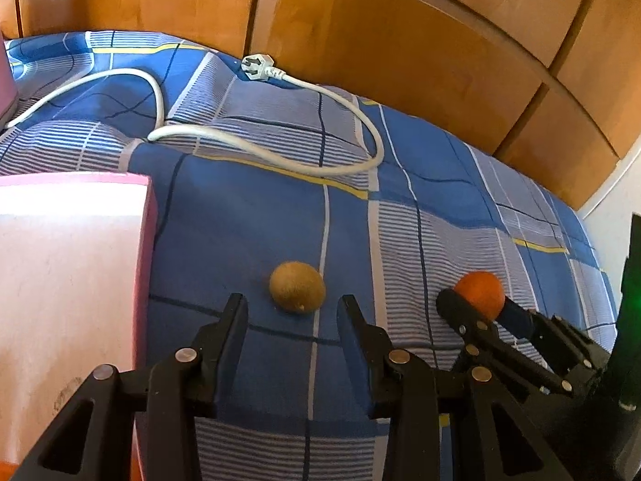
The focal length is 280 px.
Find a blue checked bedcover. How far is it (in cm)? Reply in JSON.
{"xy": [394, 235], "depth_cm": 18.6}
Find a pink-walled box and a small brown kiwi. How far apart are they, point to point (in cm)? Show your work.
Pink-walled box: pixel (80, 246), depth ≈ 12.5 cm
Small brown kiwi: pixel (297, 285), depth ≈ 13.4 cm
Offset in the image plane ≈ 12.1 cm
Depth offset = 13.4 - 12.5 = 0.9 cm
Total distance = sqrt(offset in the image plane^2 + depth offset^2) = sqrt(12.1^2 + 0.9^2) = 12.1 cm
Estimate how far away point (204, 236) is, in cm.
15.2
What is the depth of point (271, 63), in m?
0.27
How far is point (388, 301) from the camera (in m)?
0.16
